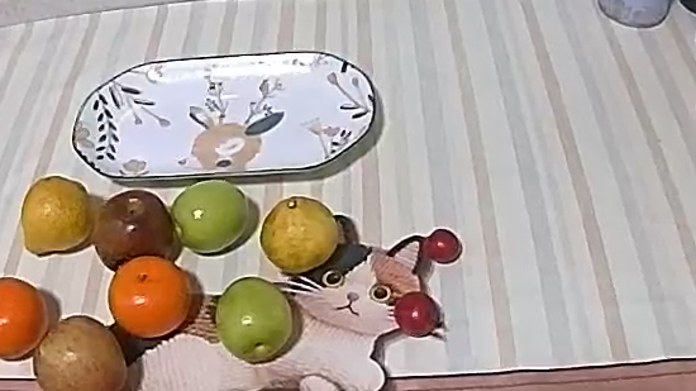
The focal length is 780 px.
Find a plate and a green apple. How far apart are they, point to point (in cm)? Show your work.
Plate: pixel (260, 111), depth ≈ 72.5 cm
Green apple: pixel (252, 316), depth ≈ 54.0 cm
Difference across the image ≈ 16.9 cm
Depth difference = 72.5 - 54.0 = 18.5 cm
Total distance = sqrt(difference across the image^2 + depth difference^2) = sqrt(16.9^2 + 18.5^2) = 25.1 cm
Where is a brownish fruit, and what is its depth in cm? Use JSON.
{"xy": [84, 368], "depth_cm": 51.3}
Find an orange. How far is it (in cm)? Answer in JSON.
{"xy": [6, 316], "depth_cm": 55.3}
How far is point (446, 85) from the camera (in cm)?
73.7
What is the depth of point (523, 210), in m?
0.634
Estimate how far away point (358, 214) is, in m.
0.646
